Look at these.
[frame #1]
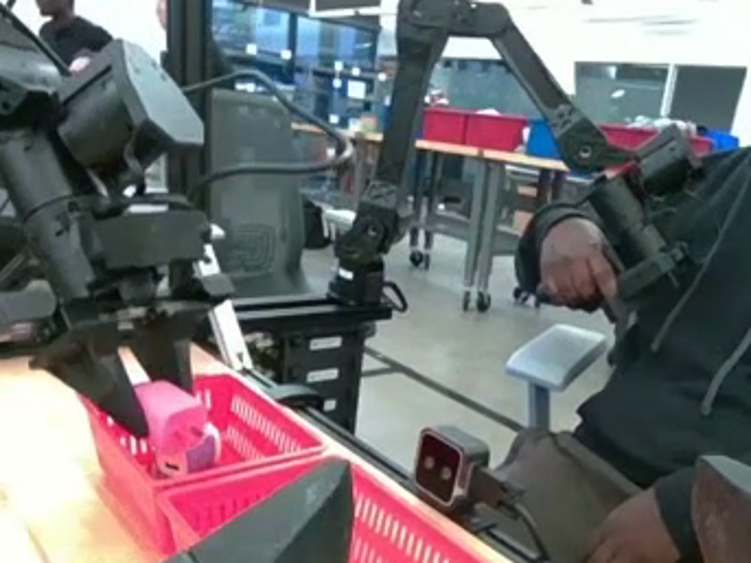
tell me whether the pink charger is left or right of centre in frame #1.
left
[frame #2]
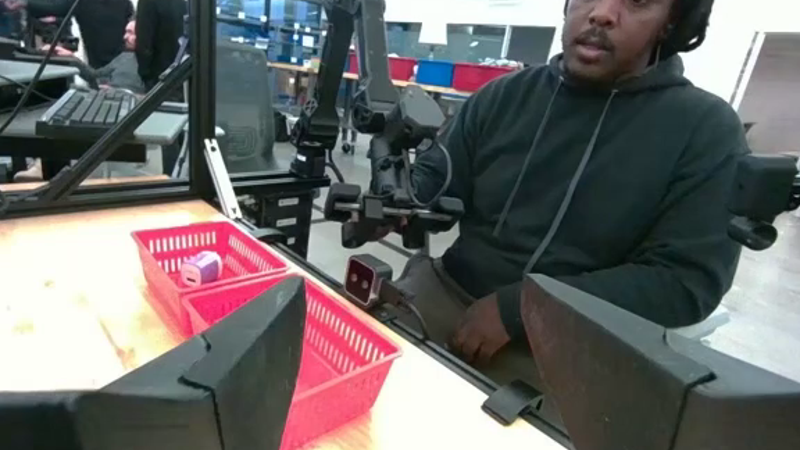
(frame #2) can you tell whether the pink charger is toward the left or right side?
left
